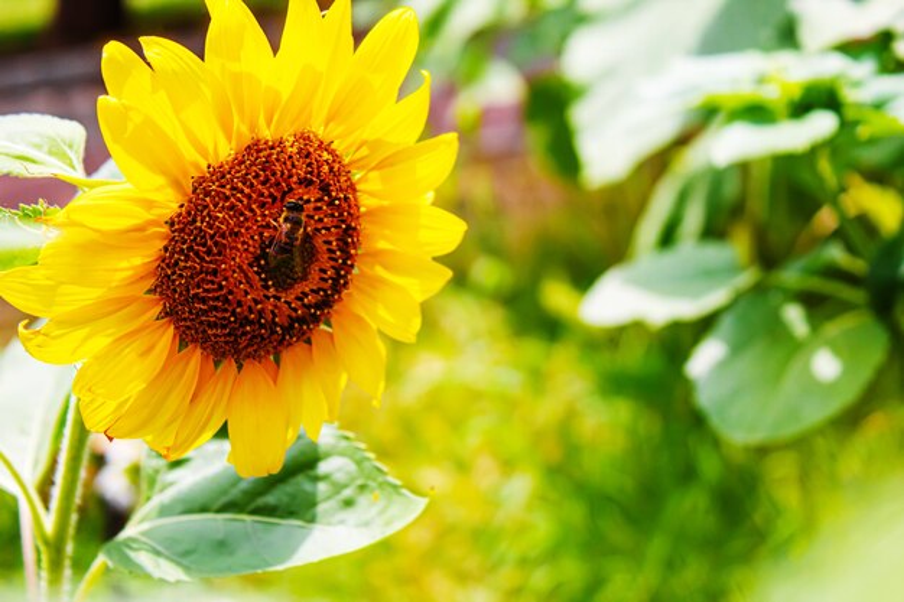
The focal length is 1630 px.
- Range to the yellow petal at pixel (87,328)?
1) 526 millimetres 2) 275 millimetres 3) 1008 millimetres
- 2
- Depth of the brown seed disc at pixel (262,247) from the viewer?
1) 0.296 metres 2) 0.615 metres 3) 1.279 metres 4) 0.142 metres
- 1
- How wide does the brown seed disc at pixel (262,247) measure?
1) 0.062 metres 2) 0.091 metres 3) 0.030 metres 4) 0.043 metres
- 4
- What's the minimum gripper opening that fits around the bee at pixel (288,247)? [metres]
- 0.006 metres
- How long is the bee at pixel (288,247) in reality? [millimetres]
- 16 millimetres
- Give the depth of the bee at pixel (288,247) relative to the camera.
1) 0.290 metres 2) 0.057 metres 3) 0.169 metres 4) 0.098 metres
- 1
